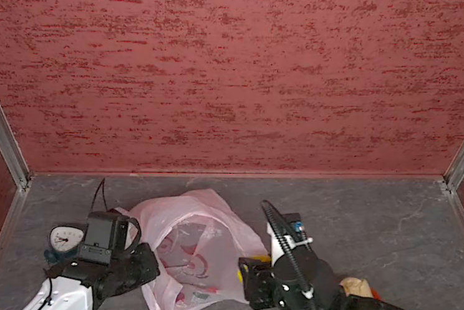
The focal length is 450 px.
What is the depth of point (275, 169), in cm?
126.0
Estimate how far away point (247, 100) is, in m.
1.079
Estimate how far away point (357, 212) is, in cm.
117.5
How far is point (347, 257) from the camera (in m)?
1.080
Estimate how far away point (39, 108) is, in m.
1.108
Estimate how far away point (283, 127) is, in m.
1.139
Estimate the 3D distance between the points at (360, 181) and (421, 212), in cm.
17.9
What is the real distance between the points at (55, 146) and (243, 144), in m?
0.498
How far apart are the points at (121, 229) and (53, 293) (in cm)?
16.3
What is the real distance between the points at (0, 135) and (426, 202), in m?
1.111
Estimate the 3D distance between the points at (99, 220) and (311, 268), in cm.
32.8
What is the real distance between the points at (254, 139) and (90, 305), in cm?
69.9
